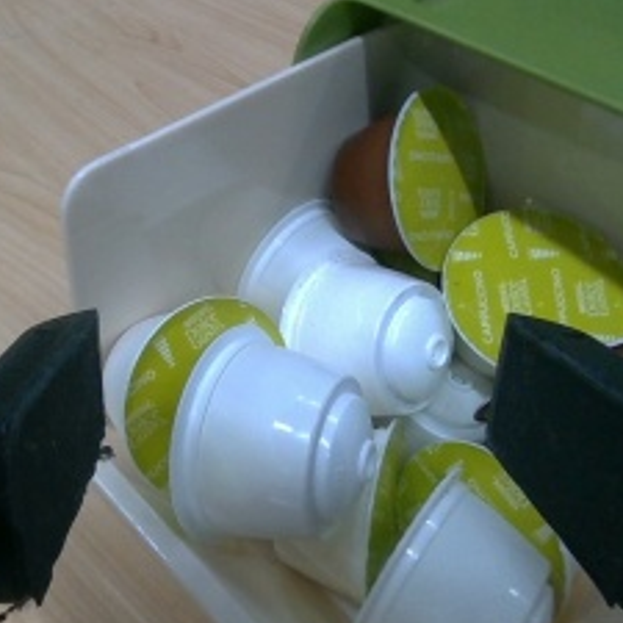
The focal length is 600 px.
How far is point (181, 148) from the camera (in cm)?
14.5
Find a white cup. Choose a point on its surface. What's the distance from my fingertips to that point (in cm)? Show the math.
Where the fingertips would meet: at (284, 361), depth ≈ 11.2 cm
White cup: at (272, 427), depth ≈ 12.5 cm
Forward = object depth - fingertip depth = 12.5 - 11.2 = 1.3 cm
Right of the fingertips ≈ -0.1 cm
Down from the fingertips ≈ 1.5 cm
Total distance = sqrt(forward^2 + right^2 + down^2) = sqrt(1.3^2 + (-0.1)^2 + 1.5^2) = 2.0 cm
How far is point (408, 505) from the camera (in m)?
0.151
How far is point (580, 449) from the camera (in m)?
0.079
